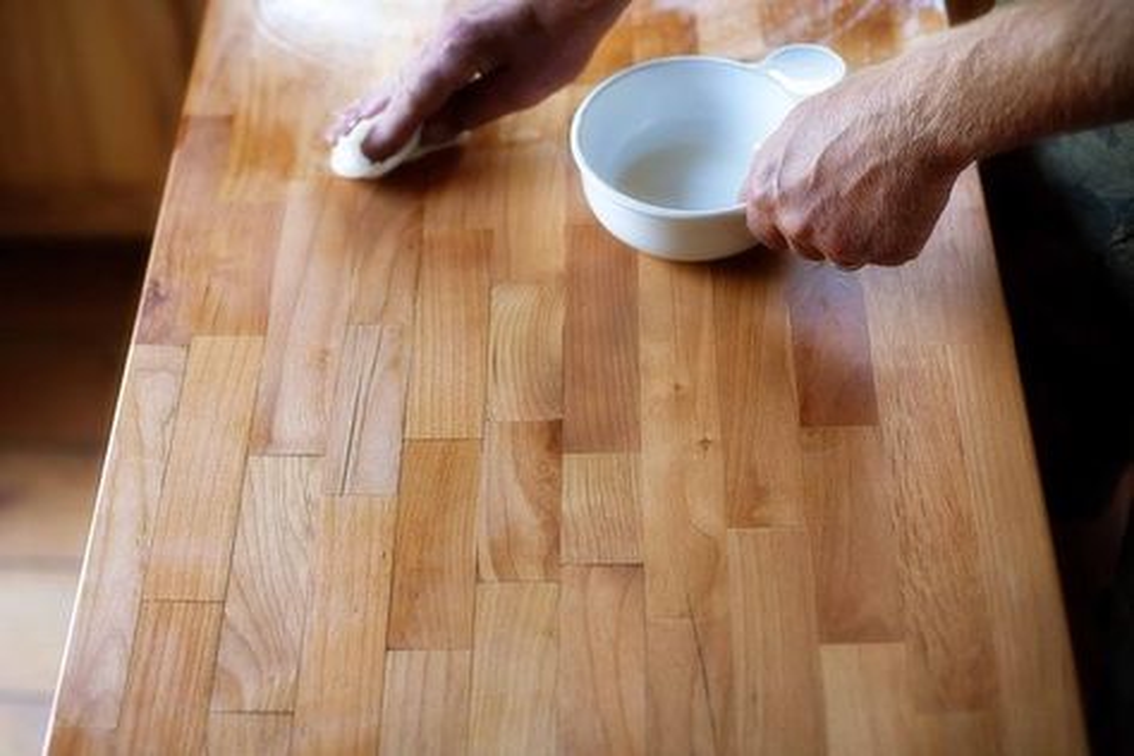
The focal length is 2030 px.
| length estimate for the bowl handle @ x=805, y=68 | 0.06 meters |
